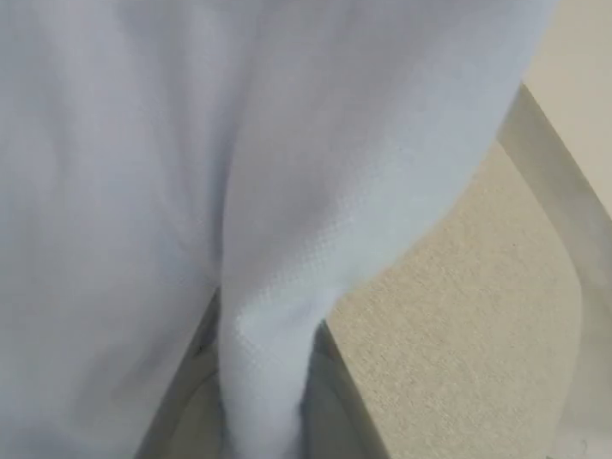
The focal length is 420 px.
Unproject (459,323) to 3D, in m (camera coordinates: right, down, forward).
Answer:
(0.103, 0.065, 0.300)

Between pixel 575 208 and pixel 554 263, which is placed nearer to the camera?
pixel 554 263

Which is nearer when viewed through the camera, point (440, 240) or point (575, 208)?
point (440, 240)

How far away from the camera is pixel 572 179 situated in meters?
1.075

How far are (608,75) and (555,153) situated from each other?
0.205 m

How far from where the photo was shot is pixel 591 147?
99.1cm

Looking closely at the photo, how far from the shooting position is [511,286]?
349 mm

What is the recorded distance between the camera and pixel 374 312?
25.2 centimetres

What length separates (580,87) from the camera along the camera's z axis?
91.2 centimetres

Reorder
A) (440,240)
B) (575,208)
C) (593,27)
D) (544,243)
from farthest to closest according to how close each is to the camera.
1. (575,208)
2. (593,27)
3. (544,243)
4. (440,240)

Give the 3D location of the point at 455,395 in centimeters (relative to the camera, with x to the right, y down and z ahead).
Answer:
(9.8, 11.0, 28.7)

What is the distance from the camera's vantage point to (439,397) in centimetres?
27.7

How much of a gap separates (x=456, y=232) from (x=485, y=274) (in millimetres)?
43

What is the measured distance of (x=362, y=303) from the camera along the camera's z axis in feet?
0.815

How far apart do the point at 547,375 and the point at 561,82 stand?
2.487 ft

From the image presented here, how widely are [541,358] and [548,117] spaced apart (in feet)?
2.575

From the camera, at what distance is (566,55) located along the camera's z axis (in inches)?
34.72

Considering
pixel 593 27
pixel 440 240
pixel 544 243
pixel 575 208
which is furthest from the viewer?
pixel 575 208

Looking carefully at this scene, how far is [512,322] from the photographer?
0.345m

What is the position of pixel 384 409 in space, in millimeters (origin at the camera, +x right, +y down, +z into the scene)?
(45, 105, 246)

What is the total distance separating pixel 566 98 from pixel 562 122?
5.9 cm

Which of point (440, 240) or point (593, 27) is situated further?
point (593, 27)

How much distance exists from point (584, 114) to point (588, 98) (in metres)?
0.039
